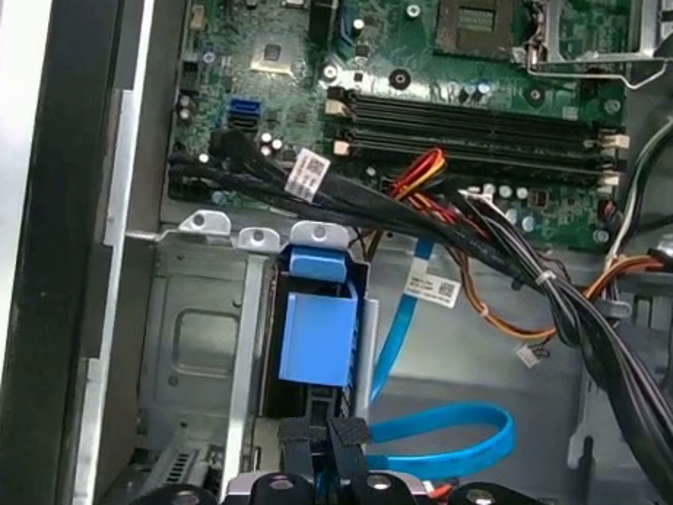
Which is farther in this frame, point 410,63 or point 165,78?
point 410,63

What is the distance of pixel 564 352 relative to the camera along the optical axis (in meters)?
0.34

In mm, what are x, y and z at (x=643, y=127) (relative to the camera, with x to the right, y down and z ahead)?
(173, -71, 340)

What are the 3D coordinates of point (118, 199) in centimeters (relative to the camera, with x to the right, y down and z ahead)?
(-6.1, -1.5, 15.8)

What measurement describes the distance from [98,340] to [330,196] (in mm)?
117

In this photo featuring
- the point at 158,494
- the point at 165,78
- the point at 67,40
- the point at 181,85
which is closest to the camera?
the point at 158,494

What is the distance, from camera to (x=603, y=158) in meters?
0.32

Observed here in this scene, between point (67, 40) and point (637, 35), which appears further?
point (637, 35)

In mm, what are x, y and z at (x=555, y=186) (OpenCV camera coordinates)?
(119, -37, 327)

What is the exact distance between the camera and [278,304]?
0.18 metres

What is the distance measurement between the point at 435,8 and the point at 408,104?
60 millimetres

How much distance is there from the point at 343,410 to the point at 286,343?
0.095 ft

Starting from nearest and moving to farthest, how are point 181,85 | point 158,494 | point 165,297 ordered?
point 158,494
point 181,85
point 165,297

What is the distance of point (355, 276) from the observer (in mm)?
186

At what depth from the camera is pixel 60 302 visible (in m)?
0.15

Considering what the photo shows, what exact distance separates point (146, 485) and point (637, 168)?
30.0 centimetres

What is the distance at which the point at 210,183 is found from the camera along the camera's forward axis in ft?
0.96

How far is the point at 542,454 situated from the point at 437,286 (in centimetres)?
13.8

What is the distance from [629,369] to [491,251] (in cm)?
7.1

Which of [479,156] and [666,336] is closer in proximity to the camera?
[666,336]

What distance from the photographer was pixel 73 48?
0.15 m

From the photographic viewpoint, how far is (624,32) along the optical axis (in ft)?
1.08

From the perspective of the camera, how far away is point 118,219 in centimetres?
15.9
